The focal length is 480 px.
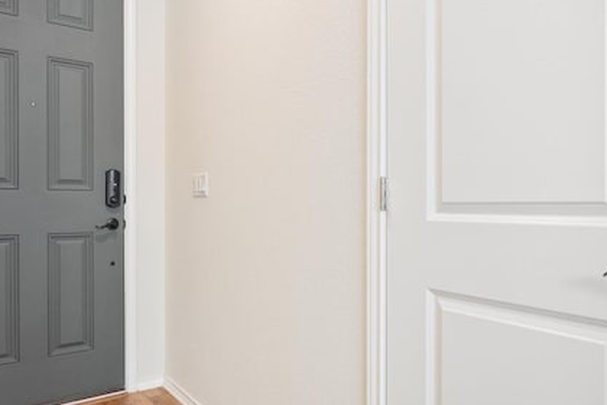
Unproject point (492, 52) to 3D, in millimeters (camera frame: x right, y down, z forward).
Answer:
(408, -325, 1067)

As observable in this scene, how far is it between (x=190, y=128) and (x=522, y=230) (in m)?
1.77

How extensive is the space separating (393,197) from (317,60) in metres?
0.55

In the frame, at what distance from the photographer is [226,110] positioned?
82.1 inches

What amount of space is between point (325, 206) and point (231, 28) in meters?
0.99

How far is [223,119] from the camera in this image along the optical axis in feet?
6.92

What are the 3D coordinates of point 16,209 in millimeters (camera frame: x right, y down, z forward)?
(-1374, 31, 2227)

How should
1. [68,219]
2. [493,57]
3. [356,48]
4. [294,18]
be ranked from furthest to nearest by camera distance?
[68,219], [294,18], [356,48], [493,57]

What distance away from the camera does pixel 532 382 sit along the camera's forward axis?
3.32ft

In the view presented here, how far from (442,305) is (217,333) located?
1271mm

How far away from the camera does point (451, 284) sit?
3.76ft

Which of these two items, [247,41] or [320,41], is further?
[247,41]

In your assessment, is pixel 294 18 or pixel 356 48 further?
pixel 294 18

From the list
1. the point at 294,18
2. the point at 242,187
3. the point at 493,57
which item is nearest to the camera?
the point at 493,57

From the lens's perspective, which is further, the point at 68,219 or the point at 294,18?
the point at 68,219

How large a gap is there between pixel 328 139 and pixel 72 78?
1579 millimetres

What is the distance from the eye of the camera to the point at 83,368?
241 cm

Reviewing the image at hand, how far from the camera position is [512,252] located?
1.03 meters

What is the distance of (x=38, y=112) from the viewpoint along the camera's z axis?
229 centimetres

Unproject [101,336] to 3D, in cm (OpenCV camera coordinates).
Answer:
(-106, 70, 247)

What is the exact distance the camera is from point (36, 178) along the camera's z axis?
228 centimetres

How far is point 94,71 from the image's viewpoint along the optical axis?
244 cm

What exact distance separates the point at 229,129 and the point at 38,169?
101 cm
